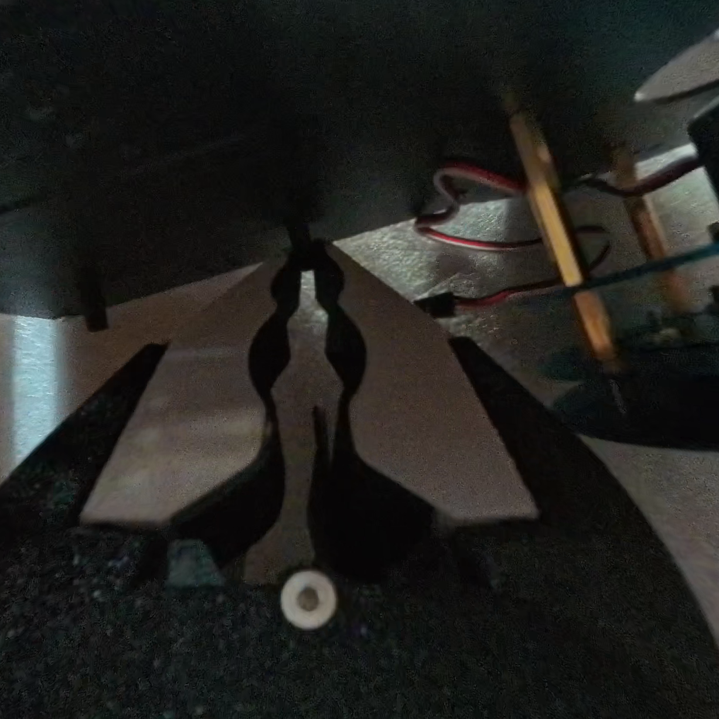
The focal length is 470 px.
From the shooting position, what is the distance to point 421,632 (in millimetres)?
54

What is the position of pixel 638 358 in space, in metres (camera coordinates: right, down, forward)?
(0.053, -0.001, 0.097)

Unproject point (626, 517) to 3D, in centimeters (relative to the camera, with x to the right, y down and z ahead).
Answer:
(3.5, 2.0, 7.1)

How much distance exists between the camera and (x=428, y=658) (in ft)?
0.171

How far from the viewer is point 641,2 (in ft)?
0.242

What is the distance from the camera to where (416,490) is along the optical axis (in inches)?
2.79

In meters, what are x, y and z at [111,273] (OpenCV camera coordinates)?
(-0.072, -0.025, 0.128)

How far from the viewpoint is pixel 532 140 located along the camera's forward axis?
0.327 ft

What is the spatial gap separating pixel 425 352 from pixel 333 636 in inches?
2.09

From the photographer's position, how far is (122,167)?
0.077 metres

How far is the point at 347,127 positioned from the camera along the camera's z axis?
0.086 m

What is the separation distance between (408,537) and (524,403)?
0.030 meters

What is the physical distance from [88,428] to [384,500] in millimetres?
48

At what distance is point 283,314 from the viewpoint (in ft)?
0.396

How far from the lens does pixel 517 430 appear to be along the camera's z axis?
0.265 ft

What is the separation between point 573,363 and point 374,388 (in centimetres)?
5.2

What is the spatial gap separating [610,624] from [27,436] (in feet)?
0.549
